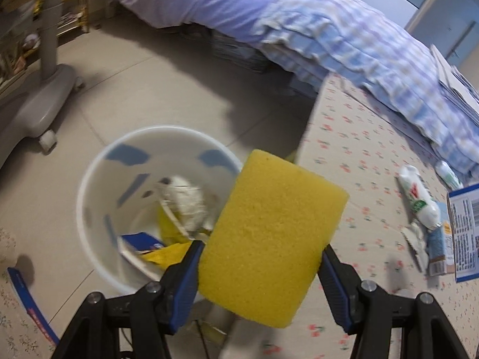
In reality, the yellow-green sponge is 0.06 m wide.
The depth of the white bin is 0.24 m.
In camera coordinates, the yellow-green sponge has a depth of 0.10 m.
